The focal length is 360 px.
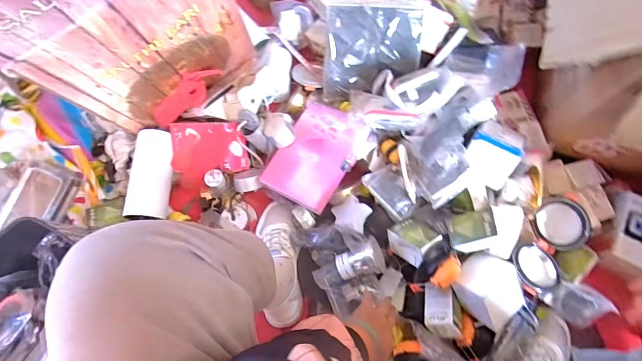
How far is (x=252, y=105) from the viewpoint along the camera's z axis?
0.739 m

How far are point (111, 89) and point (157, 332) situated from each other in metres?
0.436

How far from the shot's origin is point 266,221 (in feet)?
2.380

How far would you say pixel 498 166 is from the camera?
650 millimetres

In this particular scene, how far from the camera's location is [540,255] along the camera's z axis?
663 mm

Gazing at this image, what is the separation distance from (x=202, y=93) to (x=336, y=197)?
343 mm

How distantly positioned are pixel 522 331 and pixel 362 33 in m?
0.643

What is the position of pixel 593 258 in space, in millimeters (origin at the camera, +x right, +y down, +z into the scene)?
(515, 147, 685)

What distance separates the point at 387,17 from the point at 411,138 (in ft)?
0.799

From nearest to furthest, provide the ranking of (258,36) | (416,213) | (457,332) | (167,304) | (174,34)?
1. (167,304)
2. (174,34)
3. (457,332)
4. (416,213)
5. (258,36)

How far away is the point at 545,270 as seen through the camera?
0.648 meters

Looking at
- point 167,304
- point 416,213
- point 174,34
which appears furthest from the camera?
point 416,213

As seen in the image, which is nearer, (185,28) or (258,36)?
(185,28)

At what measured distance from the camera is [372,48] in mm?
745

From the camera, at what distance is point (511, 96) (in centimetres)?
81.4

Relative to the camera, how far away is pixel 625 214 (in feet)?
2.289

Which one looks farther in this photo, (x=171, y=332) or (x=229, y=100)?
(x=229, y=100)

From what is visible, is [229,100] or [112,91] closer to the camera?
[112,91]

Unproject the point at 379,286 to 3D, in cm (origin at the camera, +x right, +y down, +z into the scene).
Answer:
(10.8, 19.7, 67.1)

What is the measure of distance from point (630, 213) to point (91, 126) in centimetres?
110.6

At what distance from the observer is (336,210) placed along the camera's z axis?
71.4 centimetres

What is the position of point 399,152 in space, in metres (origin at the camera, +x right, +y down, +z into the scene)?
(0.150, -0.054, 0.698)

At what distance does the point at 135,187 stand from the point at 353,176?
0.435 m
